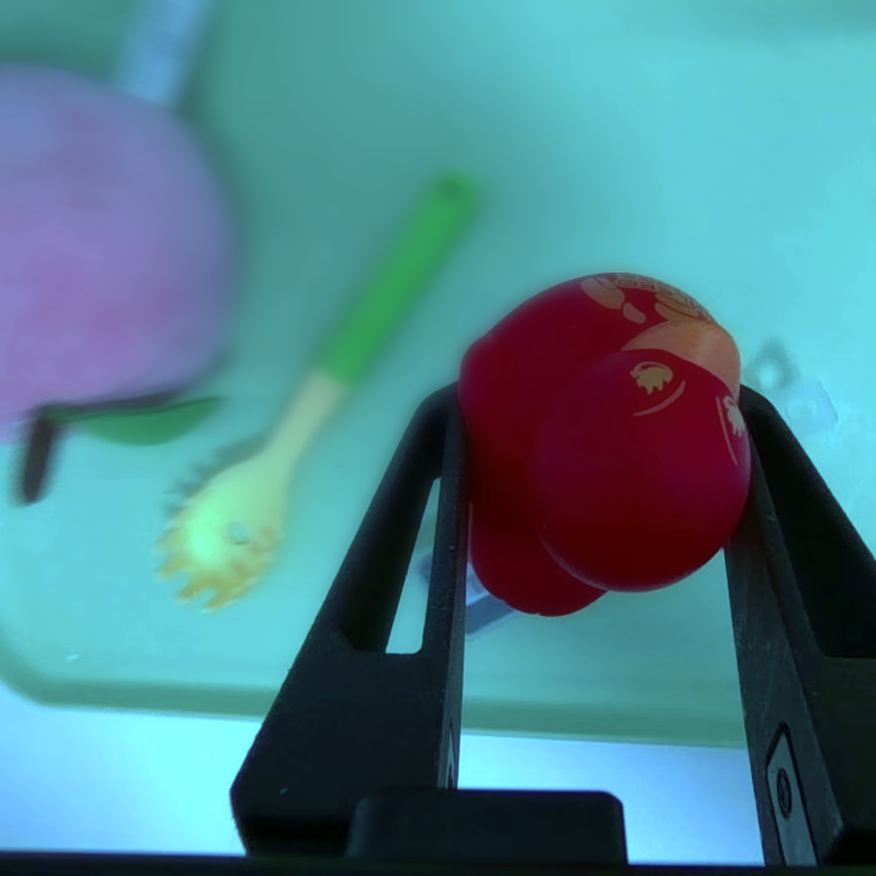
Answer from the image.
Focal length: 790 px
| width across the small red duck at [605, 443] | 0.036 m |
